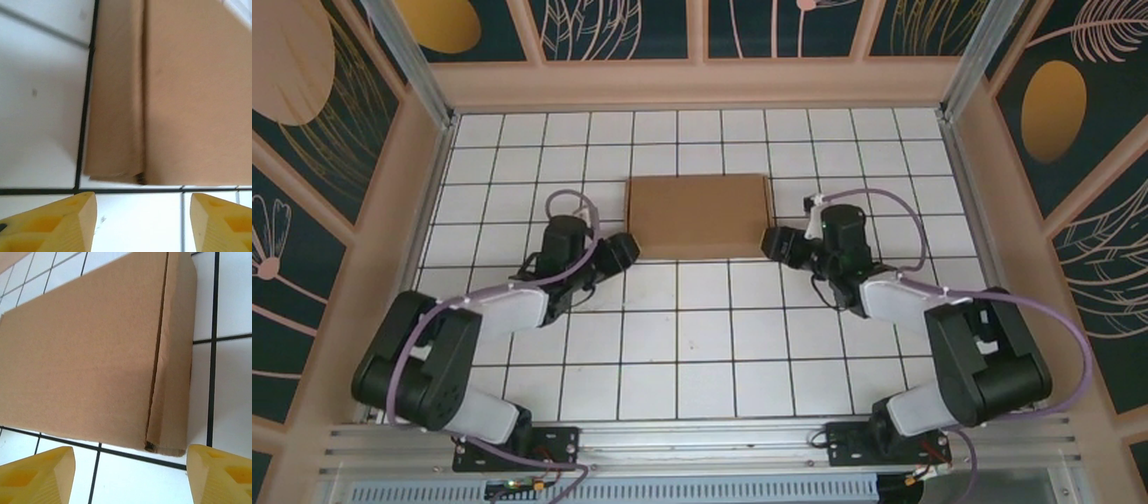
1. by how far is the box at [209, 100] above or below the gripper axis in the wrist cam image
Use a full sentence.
Seen from the wrist camera, the box at [209, 100] sits off the gripper axis vertically, at 0.026 meters up.
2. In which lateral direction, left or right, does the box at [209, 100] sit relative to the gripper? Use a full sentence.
Relative to my fingers, the box at [209, 100] is on my right.
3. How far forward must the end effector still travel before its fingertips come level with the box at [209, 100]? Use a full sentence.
To be level with the box at [209, 100], the gripper must still advance 0.067 meters.
